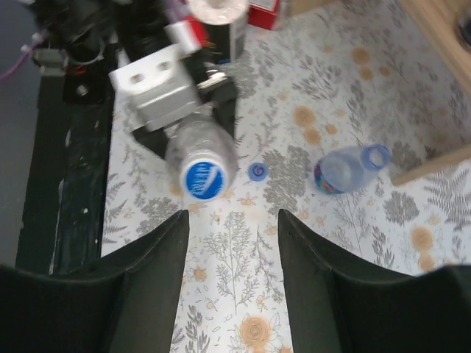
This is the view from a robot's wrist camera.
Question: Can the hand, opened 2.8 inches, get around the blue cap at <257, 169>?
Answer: yes

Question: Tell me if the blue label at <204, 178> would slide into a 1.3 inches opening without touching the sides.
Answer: yes

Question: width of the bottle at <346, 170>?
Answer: 2.3 inches

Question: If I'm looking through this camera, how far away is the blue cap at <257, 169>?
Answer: 19.0 inches

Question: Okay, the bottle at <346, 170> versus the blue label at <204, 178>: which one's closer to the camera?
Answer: the blue label

